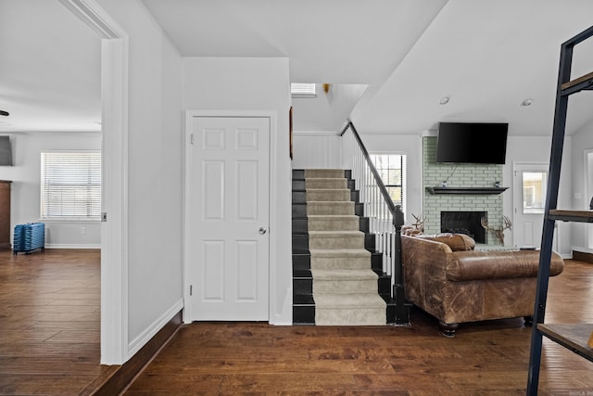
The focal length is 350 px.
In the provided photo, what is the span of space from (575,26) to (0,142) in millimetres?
10379

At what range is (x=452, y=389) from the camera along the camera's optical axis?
2254 mm

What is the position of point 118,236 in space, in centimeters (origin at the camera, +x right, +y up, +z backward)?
(-115, -25, -225)

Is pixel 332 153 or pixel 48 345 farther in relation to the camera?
pixel 332 153

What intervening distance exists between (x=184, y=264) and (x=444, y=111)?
5639mm

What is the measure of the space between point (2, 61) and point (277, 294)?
3821mm

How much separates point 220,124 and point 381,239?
219 centimetres

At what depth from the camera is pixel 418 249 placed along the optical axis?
341cm

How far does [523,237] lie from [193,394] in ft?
25.6

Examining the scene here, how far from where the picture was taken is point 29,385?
6.70ft

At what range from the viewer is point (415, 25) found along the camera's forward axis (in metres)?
2.95

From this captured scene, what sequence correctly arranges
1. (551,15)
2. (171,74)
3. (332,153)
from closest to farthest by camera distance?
(171,74)
(551,15)
(332,153)

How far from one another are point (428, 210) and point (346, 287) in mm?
4320

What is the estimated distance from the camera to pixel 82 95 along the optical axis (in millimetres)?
5062

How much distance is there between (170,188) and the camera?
3.15 m

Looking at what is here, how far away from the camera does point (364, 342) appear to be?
2.98 m

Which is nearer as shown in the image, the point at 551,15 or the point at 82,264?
the point at 551,15

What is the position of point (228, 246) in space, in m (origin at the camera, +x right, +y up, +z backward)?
(-0.67, -0.48, -3.46)

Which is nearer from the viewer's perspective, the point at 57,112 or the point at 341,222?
the point at 341,222

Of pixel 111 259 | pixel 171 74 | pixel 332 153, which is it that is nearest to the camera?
pixel 111 259

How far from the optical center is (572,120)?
7180 millimetres

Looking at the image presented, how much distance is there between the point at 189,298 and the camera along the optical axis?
3.42 meters

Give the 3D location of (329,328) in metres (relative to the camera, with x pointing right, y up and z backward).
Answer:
(0.31, -1.24, -3.30)
